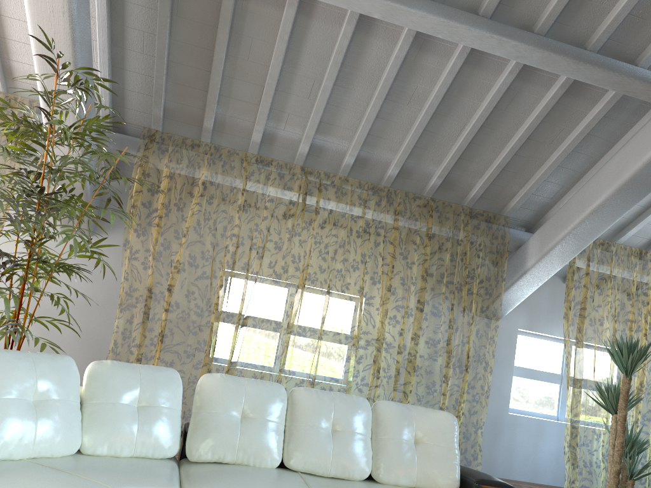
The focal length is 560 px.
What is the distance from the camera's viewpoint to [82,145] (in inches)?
140

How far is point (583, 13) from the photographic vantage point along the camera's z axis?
12.7 feet

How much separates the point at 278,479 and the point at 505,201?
3.82 metres

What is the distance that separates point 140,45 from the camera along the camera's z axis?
4300mm

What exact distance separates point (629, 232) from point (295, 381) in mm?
6319

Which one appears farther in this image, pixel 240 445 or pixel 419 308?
pixel 419 308

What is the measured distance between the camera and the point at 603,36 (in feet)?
12.9

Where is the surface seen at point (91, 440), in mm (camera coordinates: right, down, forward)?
(-1031, 866, 2480)

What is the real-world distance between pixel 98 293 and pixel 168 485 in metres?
3.46

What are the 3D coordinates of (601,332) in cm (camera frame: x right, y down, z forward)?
(535, 172, 1095)

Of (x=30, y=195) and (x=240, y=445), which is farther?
(x=30, y=195)

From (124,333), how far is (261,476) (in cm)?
859

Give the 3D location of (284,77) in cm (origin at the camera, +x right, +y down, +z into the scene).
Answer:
(-32, -132, 446)

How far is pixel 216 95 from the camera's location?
457 centimetres

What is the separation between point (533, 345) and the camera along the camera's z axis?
21.3 ft

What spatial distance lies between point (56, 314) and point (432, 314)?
7.14 m

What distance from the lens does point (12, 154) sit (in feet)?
11.9

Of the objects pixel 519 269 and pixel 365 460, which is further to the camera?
pixel 519 269

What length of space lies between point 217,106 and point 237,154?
6.52 m

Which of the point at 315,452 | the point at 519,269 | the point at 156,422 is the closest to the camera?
the point at 156,422

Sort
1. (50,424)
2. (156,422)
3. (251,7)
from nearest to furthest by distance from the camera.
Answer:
(50,424)
(156,422)
(251,7)

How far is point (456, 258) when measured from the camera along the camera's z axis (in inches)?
436

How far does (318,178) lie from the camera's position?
11120mm
